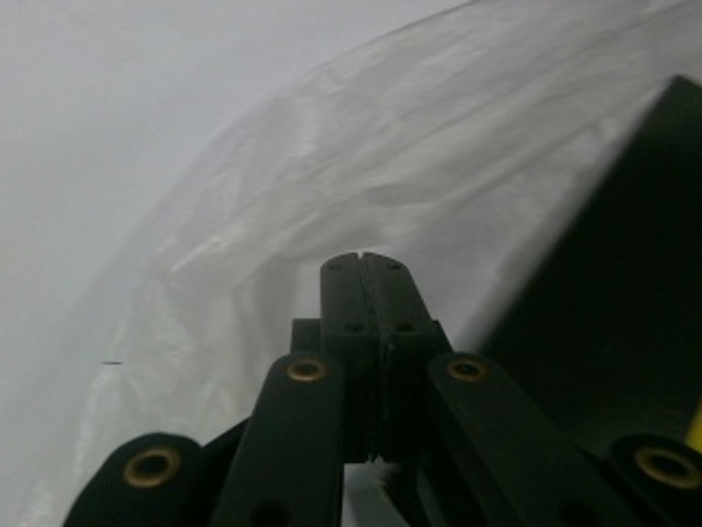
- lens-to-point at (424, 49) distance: 24.9 cm
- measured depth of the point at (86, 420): 13.4 cm
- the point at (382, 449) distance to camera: 8.0 cm
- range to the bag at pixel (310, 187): 18.6 cm
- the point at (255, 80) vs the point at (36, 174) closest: the point at (36, 174)
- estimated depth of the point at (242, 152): 19.6 cm
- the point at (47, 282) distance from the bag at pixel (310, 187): 10.0 cm
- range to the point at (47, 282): 15.3 cm
